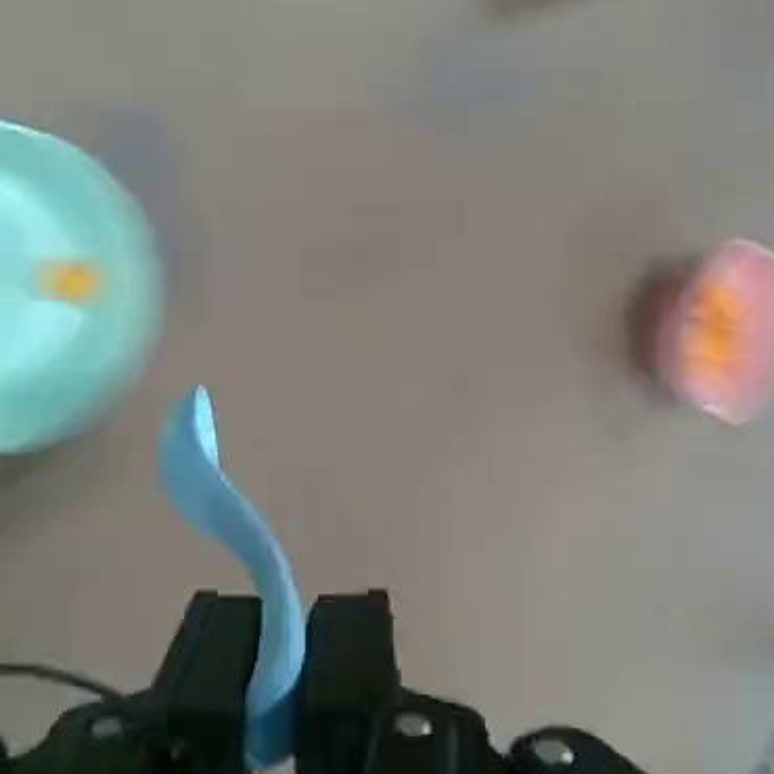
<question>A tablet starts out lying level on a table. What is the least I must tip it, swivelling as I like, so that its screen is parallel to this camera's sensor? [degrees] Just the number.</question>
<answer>43</answer>
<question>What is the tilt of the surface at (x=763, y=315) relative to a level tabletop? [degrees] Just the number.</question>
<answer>67</answer>
